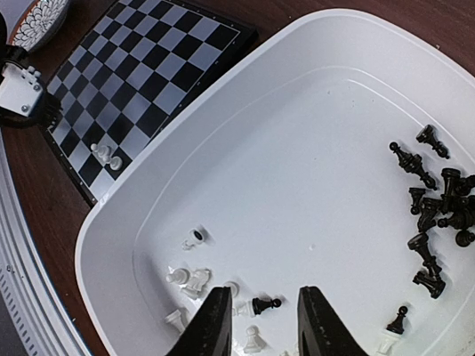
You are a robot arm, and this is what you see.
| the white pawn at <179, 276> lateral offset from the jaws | 8.0 centimeters to the left |
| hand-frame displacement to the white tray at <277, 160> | 1.5 centimeters to the right, then 4.6 centimeters down, then 19.2 centimeters forward |
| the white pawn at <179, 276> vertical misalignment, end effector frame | 13.9 centimeters down |
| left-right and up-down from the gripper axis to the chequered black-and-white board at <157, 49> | 13.4 centimeters to the left, then 4.9 centimeters up |
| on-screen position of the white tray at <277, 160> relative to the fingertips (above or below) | above |
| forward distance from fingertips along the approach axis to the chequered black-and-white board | 31.5 centimeters |
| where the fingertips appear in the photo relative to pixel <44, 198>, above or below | below |
